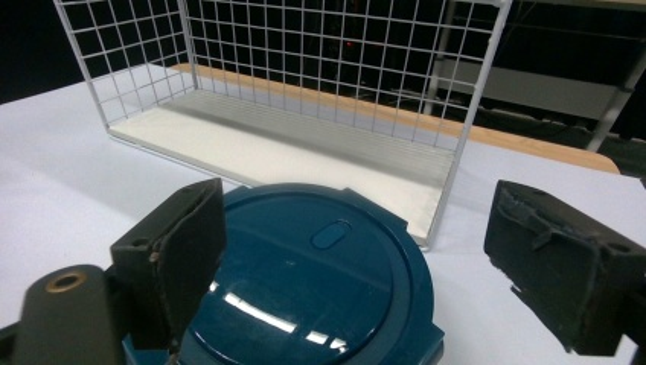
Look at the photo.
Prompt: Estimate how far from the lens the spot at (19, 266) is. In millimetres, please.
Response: 249 millimetres

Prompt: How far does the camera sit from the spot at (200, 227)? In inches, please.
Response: 3.1 inches

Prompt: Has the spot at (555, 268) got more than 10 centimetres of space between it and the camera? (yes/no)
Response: No

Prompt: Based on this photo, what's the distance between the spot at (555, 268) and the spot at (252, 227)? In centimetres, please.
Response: 15.7 centimetres

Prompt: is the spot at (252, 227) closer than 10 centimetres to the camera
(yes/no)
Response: No

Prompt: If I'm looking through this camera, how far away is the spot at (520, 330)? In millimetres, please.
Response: 223 millimetres

